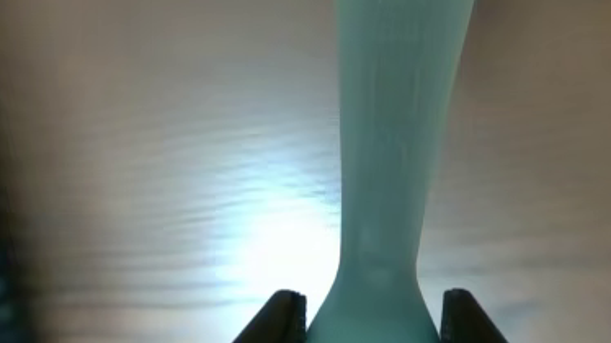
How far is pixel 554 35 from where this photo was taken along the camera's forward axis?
0.588 ft

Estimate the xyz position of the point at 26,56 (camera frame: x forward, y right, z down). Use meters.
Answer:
(0.217, -0.108, -0.046)

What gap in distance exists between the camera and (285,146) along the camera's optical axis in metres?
0.213

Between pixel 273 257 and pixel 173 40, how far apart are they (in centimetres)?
9.7

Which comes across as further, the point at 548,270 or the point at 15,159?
the point at 15,159

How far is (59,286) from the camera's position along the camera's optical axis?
25.4 cm

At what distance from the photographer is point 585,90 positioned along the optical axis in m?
0.184

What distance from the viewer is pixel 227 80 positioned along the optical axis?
0.679 ft

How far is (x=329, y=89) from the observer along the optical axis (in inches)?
7.91

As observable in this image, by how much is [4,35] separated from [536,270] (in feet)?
0.761

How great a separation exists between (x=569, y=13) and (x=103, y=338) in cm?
24.4

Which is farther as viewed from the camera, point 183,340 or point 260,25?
point 183,340

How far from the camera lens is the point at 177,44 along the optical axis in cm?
20.5

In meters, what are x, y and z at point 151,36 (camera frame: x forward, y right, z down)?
(0.206, -0.058, -0.051)

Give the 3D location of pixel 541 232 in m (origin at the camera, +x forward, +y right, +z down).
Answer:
(0.207, 0.096, 0.025)

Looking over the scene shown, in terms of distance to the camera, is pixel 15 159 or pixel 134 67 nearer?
pixel 134 67

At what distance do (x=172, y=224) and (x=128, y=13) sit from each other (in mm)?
87

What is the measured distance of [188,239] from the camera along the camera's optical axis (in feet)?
0.771

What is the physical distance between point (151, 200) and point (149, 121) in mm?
34

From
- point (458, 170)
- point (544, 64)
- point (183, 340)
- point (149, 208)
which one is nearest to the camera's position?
point (544, 64)

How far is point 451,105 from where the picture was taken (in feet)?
0.640

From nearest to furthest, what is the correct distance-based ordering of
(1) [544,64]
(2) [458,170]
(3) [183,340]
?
(1) [544,64]
(2) [458,170]
(3) [183,340]

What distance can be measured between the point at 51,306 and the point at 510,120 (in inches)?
8.59
